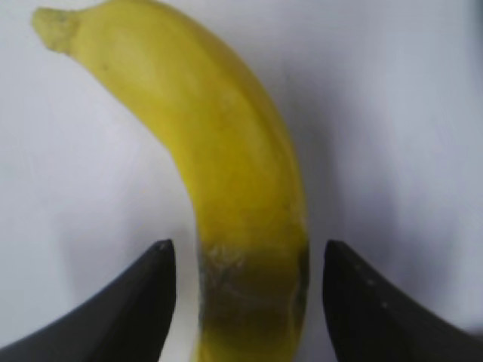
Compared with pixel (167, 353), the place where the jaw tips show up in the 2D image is higher.
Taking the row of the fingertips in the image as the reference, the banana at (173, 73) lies above it.
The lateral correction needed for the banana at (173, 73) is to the left.
